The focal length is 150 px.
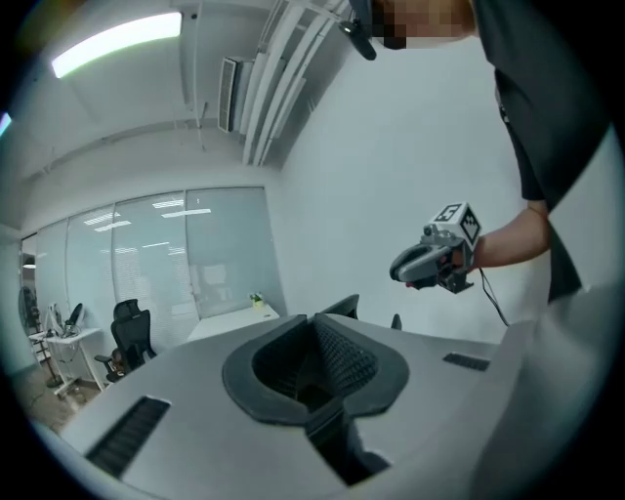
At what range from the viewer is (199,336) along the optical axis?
1.094 m

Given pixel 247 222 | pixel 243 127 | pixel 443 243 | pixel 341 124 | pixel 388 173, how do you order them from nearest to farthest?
1. pixel 443 243
2. pixel 388 173
3. pixel 341 124
4. pixel 243 127
5. pixel 247 222

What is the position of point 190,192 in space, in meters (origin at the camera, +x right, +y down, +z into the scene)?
(-1.536, -0.702, 1.489)

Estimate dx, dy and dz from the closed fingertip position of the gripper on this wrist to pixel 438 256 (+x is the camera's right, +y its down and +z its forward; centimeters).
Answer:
(19.3, -4.0, 8.2)

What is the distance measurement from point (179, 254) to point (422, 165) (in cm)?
225.5

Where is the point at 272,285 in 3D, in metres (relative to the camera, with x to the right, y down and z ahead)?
(-0.523, 0.497, 1.884)

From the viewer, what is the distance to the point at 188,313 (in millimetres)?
1303

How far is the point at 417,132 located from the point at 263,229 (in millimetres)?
1851

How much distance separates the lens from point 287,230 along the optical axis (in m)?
1.983

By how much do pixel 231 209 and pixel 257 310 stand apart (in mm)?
1300

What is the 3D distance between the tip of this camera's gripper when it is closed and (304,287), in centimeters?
169.6

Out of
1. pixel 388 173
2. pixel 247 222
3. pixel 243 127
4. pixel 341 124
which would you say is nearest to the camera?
pixel 388 173

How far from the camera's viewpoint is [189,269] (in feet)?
4.613

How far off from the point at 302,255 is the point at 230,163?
1.653 m

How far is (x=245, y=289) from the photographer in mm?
1704

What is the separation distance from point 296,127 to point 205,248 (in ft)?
5.961

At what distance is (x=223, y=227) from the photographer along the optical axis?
166.4 cm

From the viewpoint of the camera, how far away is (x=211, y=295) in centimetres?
148.9

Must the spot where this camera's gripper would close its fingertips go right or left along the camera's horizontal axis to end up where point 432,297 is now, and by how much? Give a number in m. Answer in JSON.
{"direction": "right", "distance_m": 0.574}

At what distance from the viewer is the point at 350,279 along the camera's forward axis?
108.9 centimetres

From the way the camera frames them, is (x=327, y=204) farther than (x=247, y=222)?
No

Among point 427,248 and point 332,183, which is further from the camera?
point 332,183

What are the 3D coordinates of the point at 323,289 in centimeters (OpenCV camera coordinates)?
(11.0, 40.5, 140.5)

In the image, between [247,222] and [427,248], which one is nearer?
[427,248]

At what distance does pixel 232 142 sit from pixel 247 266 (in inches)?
74.17

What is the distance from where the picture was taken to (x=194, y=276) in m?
1.421

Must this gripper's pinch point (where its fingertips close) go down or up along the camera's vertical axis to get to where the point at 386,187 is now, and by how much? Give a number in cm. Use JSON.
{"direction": "up", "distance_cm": 39.6}
